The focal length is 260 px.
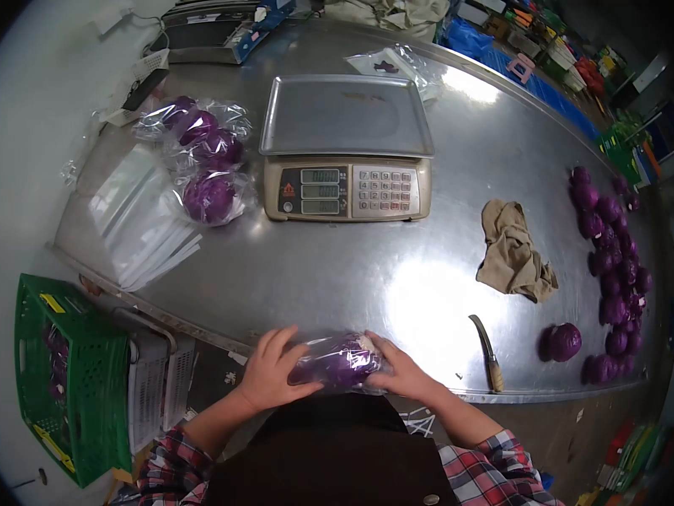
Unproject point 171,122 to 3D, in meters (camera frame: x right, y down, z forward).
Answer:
(-0.419, -0.336, 0.497)

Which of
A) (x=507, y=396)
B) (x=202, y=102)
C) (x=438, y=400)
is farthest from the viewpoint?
(x=202, y=102)

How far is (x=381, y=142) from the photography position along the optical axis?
0.473 metres

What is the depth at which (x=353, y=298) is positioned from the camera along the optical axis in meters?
0.496

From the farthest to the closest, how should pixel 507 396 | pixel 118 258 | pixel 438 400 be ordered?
pixel 118 258, pixel 507 396, pixel 438 400

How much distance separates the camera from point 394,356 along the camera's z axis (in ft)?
1.226

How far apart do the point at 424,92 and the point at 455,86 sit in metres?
1.491

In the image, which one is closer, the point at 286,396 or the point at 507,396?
the point at 286,396

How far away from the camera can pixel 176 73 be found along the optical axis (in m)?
0.615

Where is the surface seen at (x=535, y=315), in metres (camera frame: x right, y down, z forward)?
(0.510, 0.157, 0.505)

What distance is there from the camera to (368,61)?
0.648 metres

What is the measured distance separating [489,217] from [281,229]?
48.9 centimetres

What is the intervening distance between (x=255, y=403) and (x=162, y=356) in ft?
2.632

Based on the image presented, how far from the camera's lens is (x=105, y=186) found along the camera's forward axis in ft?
1.723

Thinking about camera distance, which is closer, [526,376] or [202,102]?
[526,376]

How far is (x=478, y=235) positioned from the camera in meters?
0.545

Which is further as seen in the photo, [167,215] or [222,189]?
[167,215]

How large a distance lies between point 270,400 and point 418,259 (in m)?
0.389

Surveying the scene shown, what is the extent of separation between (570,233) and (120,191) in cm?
138.0

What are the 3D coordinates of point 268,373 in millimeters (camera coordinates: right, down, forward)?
(-97, 172, 332)

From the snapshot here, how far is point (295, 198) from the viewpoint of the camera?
1.625 feet

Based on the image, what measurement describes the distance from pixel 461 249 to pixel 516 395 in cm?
38.0

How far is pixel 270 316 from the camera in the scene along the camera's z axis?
1.596ft
